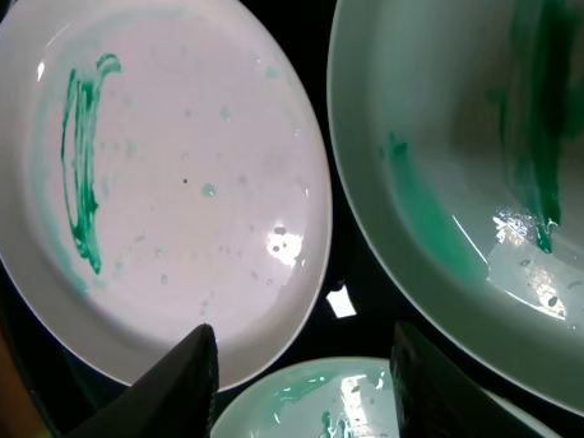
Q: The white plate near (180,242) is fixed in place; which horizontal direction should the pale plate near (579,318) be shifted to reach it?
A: left
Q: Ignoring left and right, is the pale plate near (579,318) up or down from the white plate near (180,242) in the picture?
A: down
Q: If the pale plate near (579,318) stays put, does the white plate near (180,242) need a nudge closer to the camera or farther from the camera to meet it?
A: closer
